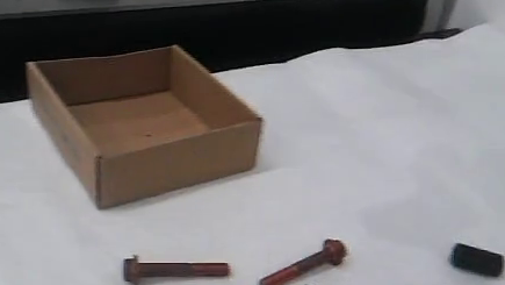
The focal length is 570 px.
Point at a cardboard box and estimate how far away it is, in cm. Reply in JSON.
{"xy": [143, 123], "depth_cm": 52.9}
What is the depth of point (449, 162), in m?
0.55
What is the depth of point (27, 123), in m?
0.51
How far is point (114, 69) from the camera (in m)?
0.54
